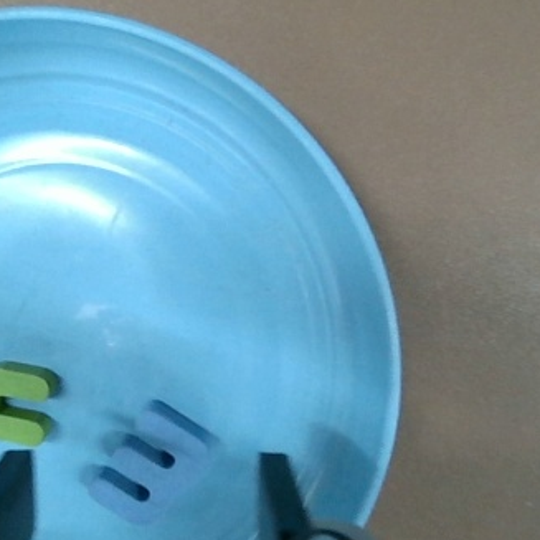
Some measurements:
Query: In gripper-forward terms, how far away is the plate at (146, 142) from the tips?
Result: 2.5 cm
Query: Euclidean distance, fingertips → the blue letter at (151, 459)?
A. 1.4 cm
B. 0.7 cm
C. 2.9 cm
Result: C
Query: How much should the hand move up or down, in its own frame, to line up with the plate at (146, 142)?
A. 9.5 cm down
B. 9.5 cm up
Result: B
